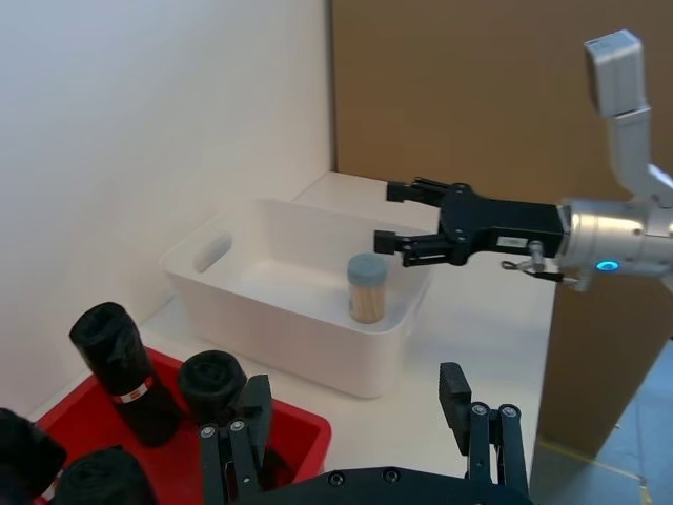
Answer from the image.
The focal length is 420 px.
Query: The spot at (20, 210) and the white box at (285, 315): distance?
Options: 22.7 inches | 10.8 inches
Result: 10.8 inches
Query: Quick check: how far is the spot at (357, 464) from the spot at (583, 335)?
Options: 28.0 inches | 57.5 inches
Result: 28.0 inches
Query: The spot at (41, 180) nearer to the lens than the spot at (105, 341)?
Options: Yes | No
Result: No
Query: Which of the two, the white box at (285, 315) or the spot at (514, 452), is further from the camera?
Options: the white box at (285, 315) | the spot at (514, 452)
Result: the white box at (285, 315)
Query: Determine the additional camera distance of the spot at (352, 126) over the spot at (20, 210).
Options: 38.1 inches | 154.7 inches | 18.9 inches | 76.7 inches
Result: 18.9 inches
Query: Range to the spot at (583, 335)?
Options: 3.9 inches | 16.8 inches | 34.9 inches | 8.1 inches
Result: 34.9 inches
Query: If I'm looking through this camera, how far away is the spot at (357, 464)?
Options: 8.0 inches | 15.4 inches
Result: 15.4 inches
